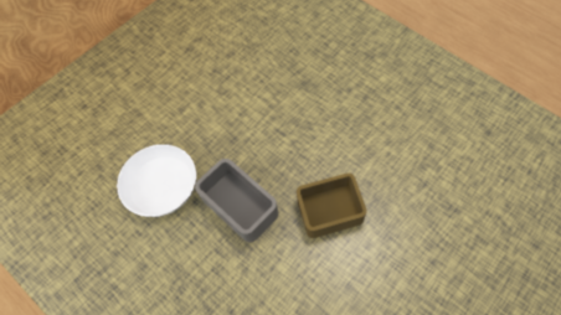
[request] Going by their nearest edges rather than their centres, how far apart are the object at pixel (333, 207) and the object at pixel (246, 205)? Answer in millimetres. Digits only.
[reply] 32
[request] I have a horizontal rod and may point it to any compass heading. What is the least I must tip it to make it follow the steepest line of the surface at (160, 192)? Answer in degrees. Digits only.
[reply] 0
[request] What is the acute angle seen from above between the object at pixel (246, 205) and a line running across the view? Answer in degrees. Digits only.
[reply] 44
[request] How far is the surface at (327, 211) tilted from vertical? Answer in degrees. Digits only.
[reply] 90
